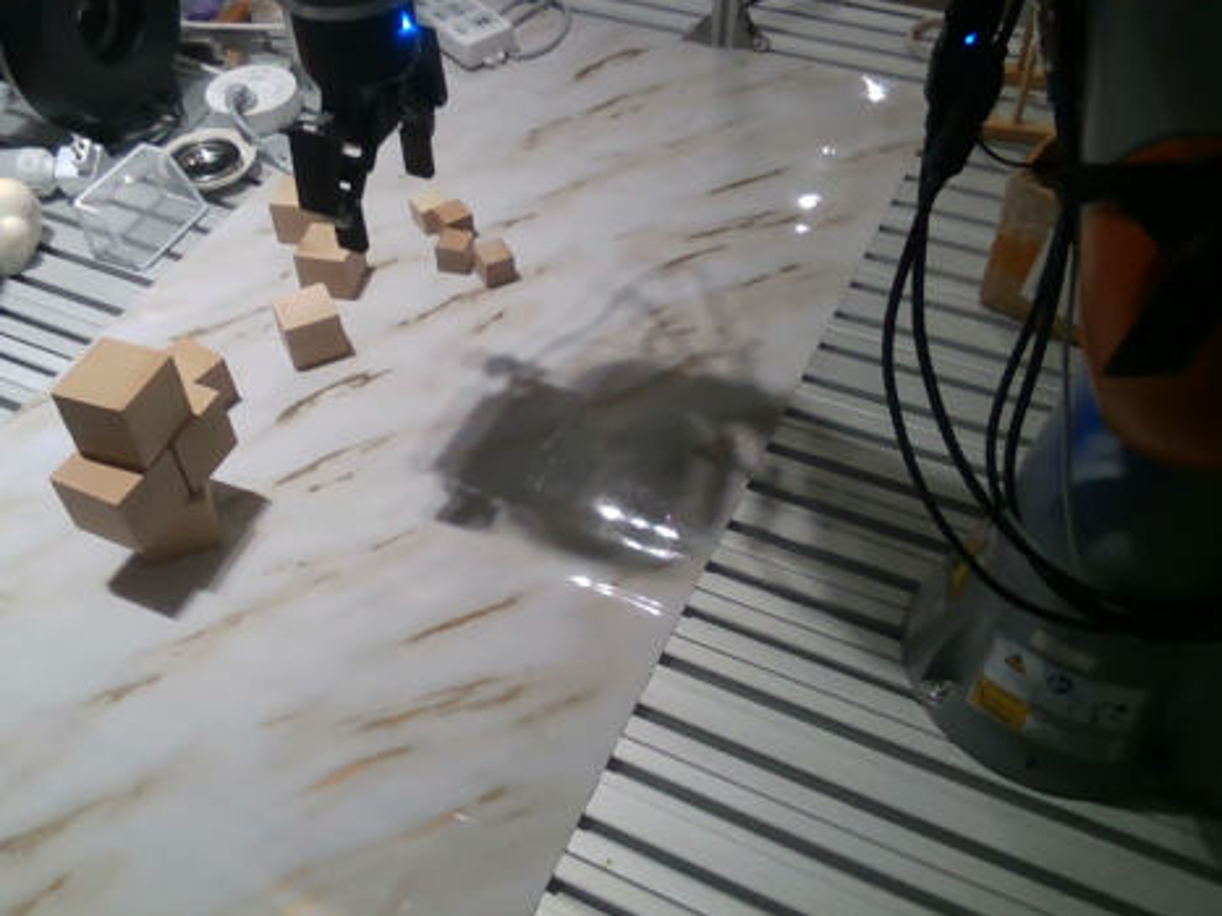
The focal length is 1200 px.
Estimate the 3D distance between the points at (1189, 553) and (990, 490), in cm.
11.5
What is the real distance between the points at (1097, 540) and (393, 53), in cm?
49.2
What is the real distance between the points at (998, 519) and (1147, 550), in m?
0.084
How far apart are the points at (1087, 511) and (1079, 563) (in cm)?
2.9
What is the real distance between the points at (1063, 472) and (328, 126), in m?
0.478
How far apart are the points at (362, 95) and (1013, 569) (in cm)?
48.6
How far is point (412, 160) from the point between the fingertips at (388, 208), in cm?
4.4
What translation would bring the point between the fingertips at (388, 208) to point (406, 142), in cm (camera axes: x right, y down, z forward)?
1.2, -4.8, 0.9
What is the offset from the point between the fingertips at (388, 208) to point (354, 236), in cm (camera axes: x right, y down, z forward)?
-1.7, 2.8, -4.0
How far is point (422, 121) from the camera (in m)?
0.822
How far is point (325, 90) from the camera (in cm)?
73.5
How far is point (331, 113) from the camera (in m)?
0.740
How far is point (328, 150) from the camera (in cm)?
73.0
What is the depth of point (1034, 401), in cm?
71.7
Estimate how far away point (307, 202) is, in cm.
76.1
